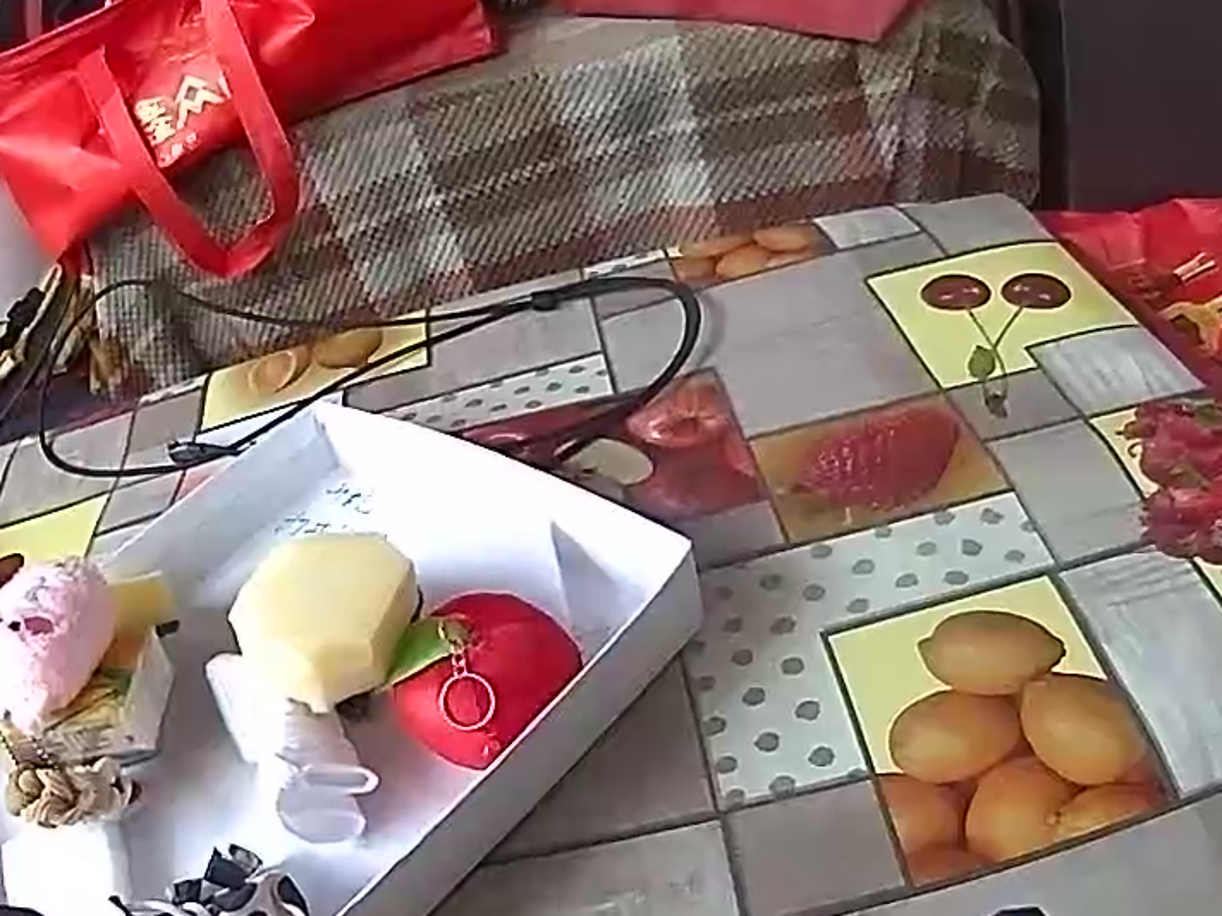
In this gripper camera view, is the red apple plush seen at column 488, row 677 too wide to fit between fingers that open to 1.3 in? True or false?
True.
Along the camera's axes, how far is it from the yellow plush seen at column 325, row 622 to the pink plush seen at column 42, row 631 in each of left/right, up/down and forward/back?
4.4 in to the left / 0.2 in down / 0.2 in forward.
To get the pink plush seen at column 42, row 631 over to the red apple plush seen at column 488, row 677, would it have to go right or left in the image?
Right.
